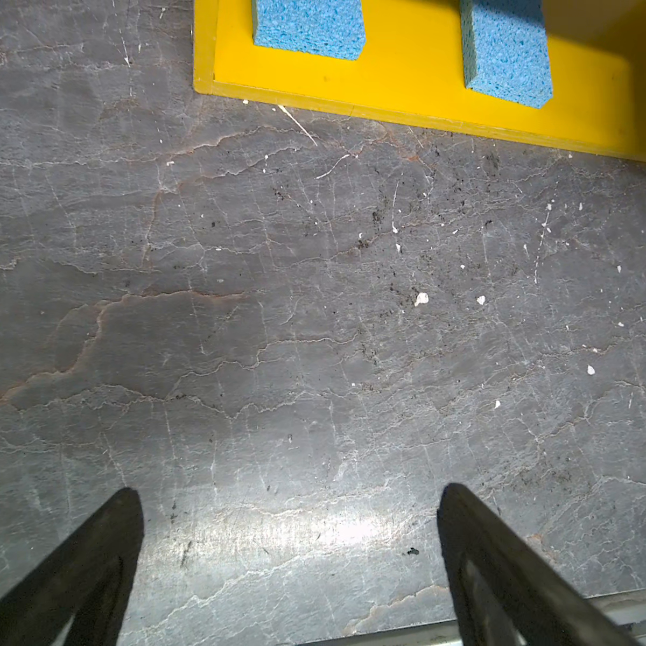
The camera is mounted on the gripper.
Please estimate the fingertips' distance from the blue sponge at [298, 25]. 10.4 inches
